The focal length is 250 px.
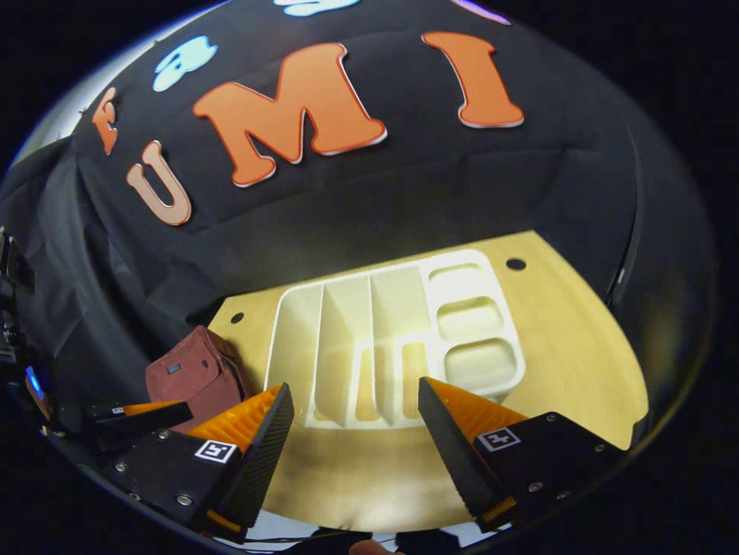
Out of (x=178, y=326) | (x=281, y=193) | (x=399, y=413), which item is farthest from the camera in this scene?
(x=178, y=326)

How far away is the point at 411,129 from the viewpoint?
0.400 meters

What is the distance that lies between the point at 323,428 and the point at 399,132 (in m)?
0.642

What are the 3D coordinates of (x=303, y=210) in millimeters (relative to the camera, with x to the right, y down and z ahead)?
(-156, -184, 564)

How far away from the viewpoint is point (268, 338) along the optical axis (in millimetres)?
615

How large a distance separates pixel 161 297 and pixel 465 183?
103.5 centimetres

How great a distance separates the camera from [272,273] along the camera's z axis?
2.423 ft

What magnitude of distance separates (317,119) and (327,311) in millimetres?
420

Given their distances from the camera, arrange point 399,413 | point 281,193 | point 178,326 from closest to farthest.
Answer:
point 399,413 → point 281,193 → point 178,326

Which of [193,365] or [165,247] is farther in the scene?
[165,247]

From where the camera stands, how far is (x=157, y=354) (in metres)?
0.693

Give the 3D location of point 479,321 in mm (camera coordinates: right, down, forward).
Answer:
(139, 61, 285)

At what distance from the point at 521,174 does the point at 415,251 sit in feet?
1.237

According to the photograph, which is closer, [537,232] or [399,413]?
[399,413]

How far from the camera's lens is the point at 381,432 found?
0.334 m

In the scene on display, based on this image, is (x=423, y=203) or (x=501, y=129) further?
(x=423, y=203)

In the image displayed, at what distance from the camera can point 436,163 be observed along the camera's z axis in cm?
45.8

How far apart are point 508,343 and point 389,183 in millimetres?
426

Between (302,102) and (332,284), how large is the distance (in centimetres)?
40.4

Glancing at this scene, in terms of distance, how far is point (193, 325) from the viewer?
76.7 centimetres

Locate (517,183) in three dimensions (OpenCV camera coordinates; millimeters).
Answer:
(365, -255, 482)

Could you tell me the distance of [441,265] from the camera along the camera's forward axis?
1.176 ft

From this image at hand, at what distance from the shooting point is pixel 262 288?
799 millimetres
